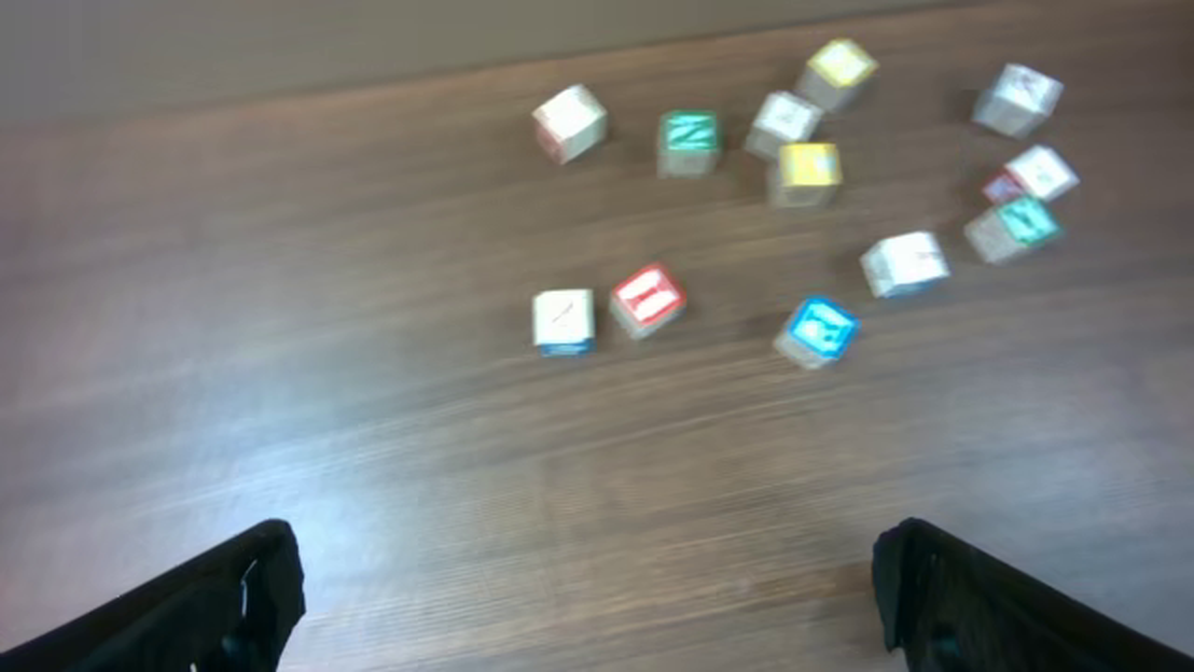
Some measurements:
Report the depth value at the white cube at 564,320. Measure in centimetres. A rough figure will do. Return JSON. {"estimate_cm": 36}
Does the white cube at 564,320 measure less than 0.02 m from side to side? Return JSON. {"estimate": false}
